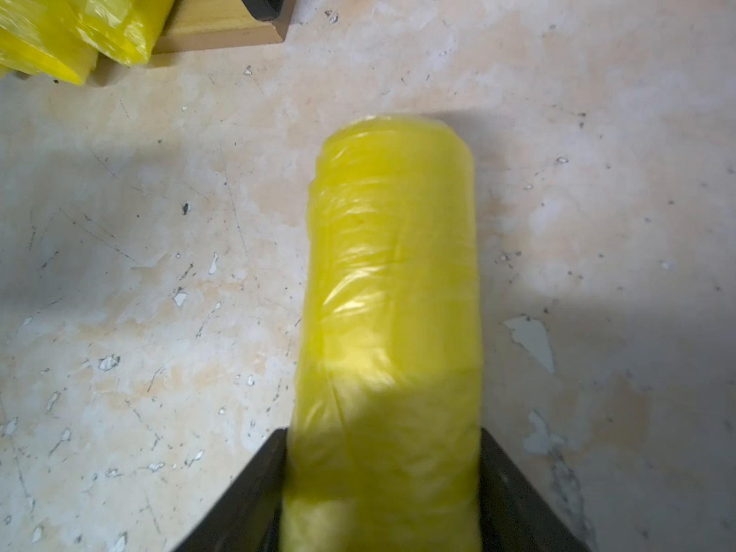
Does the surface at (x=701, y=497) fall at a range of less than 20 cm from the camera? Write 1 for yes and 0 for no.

1

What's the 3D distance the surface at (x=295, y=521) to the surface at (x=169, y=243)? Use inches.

Approximately 5.8 in.

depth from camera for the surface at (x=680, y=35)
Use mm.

Approximately 108 mm.

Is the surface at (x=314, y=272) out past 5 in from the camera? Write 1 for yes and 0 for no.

0

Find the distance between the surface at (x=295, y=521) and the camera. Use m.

Approximately 0.076 m.

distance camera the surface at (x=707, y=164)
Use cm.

Approximately 9.9 cm.

